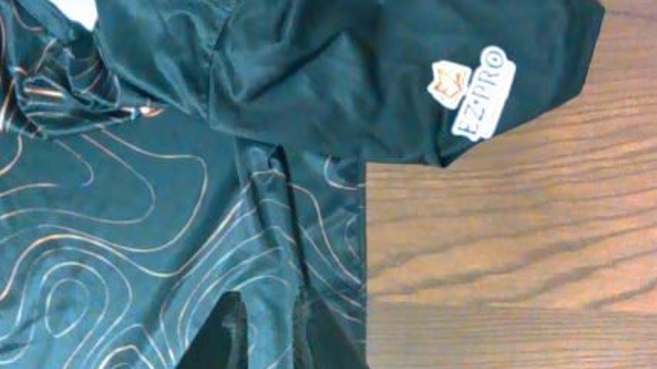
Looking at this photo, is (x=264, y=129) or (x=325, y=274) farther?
(x=325, y=274)

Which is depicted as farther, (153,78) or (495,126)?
(495,126)

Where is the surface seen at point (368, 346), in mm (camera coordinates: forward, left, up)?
(363, -26, -113)

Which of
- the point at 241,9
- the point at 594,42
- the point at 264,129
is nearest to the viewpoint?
the point at 241,9

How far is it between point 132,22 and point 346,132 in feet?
0.51

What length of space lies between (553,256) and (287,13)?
0.24 m

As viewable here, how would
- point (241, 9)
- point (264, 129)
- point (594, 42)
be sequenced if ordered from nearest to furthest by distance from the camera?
point (241, 9) < point (264, 129) < point (594, 42)

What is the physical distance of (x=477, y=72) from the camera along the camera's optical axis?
1.093 ft

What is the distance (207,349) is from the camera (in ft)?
0.23

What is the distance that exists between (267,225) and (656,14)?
299mm

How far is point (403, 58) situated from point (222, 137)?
13.2 centimetres

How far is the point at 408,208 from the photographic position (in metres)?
0.35

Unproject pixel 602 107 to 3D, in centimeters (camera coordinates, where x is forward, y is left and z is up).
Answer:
(35.8, -18.4, 5.3)

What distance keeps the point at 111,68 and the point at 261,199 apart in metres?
0.13

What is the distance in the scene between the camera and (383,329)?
14.28 inches

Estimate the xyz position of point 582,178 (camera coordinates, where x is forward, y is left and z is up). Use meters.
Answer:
(0.362, -0.172, 0.005)

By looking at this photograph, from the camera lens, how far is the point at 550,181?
0.36 m

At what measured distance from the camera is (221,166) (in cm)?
34.0

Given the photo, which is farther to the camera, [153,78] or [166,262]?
[166,262]

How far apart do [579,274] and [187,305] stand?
273 mm

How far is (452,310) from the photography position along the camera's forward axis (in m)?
0.36

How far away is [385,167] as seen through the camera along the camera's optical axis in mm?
350

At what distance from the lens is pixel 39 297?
13.37 inches
